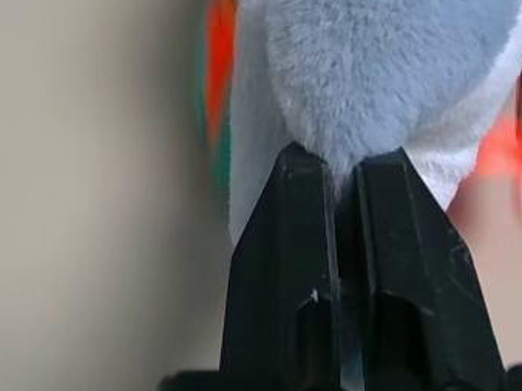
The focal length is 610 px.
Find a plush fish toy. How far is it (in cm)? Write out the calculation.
Pixel: (383, 28)
Endpoints: (234, 72), (517, 76)
Apparent span = sqrt((517 - 234)^2 + (76 - 72)^2) = 283 px
True span: about 6.0 cm
Depth = focal length * true span / apparent span = 610 * 6.0 / 283 = 12.9 cm
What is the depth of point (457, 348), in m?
0.074
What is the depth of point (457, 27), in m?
0.119
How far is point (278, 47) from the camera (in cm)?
12.2
